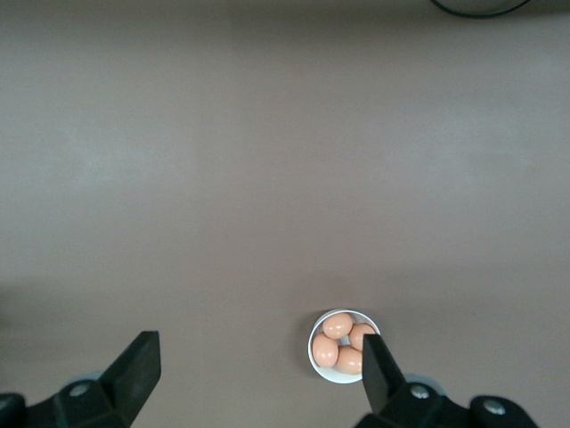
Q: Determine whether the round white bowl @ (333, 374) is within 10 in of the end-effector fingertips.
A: No.
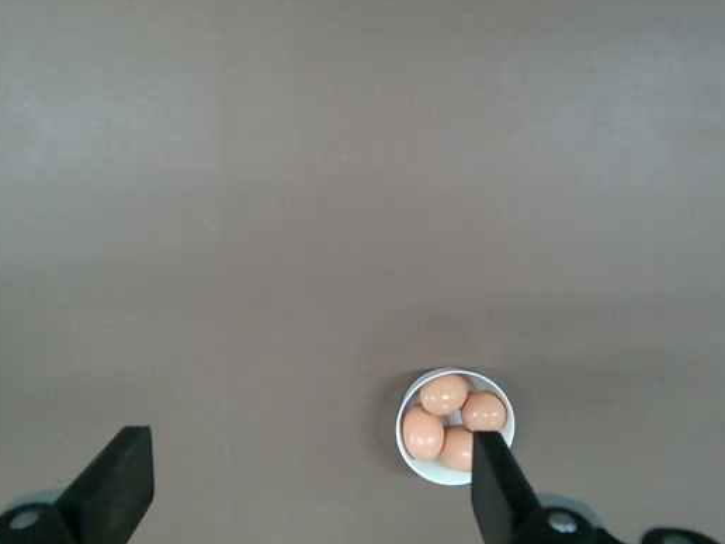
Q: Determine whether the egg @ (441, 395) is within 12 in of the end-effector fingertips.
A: No.
